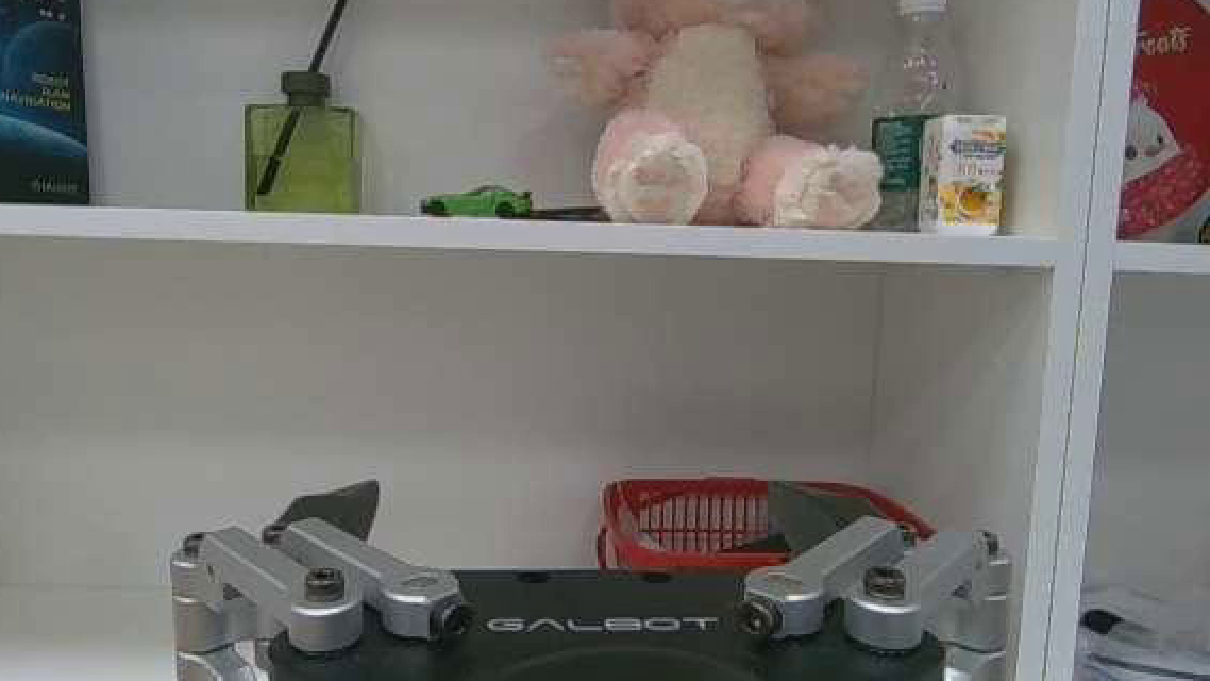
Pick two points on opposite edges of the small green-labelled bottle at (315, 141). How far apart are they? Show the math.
Physical size ≈ 9.3 cm
Endpoints: (245, 141), (358, 141)
Size in pixels = 358 − 245 = 113 px
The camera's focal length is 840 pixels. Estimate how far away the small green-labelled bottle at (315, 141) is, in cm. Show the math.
Depth = focal length × physical size ÷ size in pixels = 840 × 9.3 ÷ 113 = 69.1 cm
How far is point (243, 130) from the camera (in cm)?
72.5
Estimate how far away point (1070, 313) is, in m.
0.52
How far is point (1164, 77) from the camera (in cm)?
67.4
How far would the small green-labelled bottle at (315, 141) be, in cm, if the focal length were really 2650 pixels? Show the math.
Depth = focal length × physical size ÷ size in pixels = 2650 × 9.3 ÷ 113 = 218.1 cm
